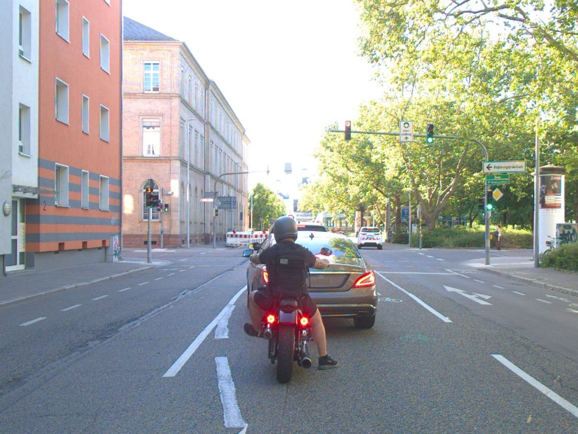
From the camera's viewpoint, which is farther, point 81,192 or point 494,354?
point 81,192

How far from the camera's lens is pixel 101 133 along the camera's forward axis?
1162 inches

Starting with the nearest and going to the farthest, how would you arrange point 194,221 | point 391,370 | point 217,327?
point 391,370 → point 217,327 → point 194,221

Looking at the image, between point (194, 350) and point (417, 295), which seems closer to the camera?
point (194, 350)

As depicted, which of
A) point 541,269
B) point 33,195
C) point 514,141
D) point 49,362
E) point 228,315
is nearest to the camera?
point 49,362

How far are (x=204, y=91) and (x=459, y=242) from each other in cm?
2516

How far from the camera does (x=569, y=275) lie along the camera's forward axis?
21.3 meters

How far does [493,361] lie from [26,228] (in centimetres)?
1779

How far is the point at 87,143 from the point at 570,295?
18.3 metres

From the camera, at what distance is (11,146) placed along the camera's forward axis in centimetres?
2003

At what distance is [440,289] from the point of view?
17.6 m

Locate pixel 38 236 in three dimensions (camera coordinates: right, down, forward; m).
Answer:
(-7.90, 0.59, 22.28)

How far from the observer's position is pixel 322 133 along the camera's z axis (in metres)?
75.4

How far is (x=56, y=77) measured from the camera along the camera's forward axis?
930 inches

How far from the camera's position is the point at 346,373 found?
7377mm

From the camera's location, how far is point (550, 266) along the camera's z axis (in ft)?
82.5

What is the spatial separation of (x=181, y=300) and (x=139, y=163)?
3471cm

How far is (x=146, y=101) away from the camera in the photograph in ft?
160

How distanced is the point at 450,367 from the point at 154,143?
49.1 metres

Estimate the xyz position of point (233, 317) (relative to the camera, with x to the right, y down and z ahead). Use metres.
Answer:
(-0.94, 1.65, 11.97)

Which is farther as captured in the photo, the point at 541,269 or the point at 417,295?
the point at 541,269

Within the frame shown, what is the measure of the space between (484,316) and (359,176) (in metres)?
59.2

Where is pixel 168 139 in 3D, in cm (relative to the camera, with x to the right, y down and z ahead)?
(-838, -513, 4867)
